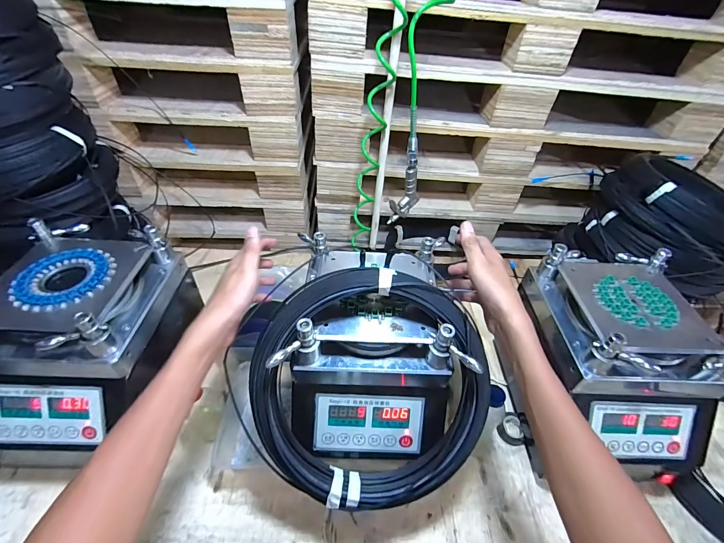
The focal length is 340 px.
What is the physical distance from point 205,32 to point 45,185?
853 mm

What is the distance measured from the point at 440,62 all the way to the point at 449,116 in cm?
11.9

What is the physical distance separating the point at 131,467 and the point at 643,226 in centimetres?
92.7

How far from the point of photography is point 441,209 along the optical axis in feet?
3.254

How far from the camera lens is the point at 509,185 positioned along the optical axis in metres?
0.930

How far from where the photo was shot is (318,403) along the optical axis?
0.476 m

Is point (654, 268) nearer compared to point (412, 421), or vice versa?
point (412, 421)

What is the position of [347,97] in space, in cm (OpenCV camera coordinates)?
(-3.3, -40.6, 77.2)

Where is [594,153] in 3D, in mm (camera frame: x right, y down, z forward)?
(692, -351, 975)

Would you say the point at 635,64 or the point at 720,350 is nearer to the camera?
the point at 720,350

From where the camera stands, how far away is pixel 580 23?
658 millimetres

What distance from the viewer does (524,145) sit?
844 mm

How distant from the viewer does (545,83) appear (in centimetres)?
74.3

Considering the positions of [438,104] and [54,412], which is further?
[438,104]

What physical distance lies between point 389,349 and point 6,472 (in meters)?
0.636

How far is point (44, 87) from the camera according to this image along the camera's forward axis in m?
0.598

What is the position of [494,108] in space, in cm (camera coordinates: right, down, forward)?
(31.7, -38.9, 78.5)

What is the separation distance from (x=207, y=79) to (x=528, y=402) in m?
1.067

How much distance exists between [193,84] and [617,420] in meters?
1.200

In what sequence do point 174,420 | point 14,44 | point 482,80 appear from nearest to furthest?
point 174,420
point 14,44
point 482,80

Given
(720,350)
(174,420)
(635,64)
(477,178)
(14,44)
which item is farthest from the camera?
(635,64)

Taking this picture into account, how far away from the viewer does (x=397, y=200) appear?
2.367ft

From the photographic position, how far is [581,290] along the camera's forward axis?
0.512m
